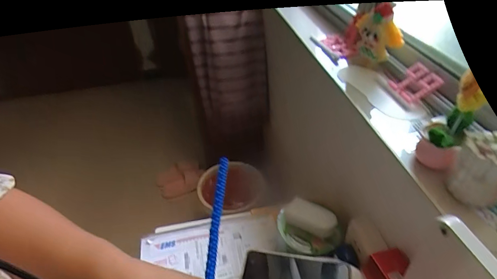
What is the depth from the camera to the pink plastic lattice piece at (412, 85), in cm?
54.1
